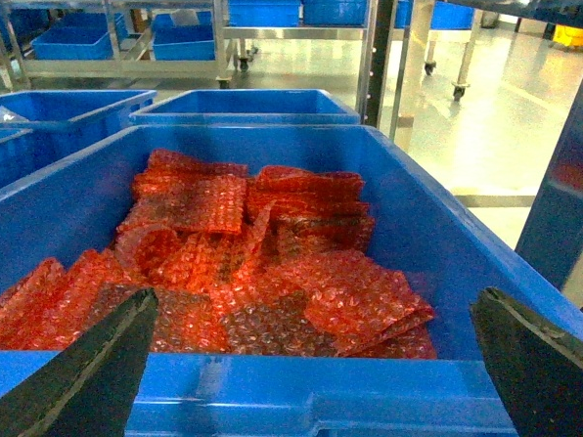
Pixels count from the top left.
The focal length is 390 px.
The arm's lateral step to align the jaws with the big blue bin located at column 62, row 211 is 21.1 centimeters left.
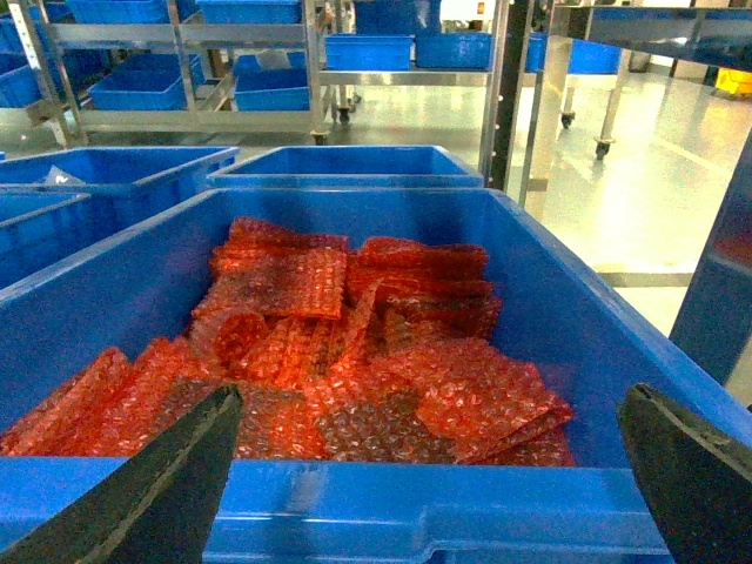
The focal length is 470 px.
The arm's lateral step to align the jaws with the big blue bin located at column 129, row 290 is 21.2 centimeters left.
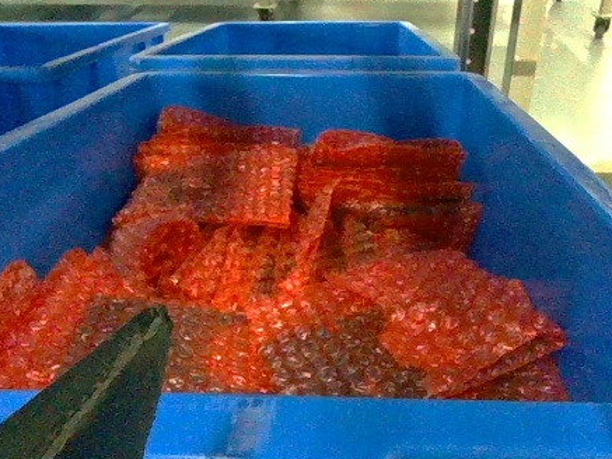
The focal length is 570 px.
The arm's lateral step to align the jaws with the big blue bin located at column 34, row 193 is 21.2 centimeters left.
